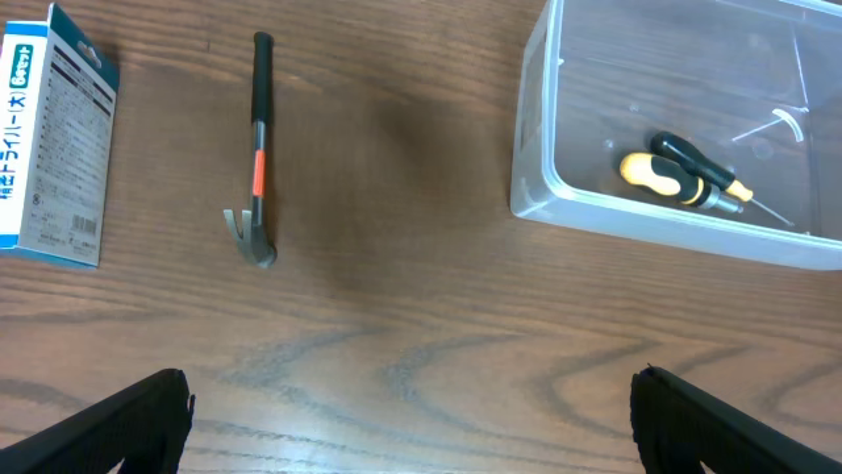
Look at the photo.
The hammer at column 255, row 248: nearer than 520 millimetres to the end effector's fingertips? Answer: Yes
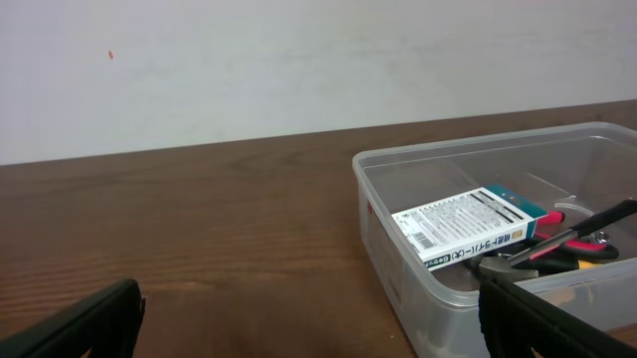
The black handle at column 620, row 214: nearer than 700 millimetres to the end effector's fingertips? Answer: Yes
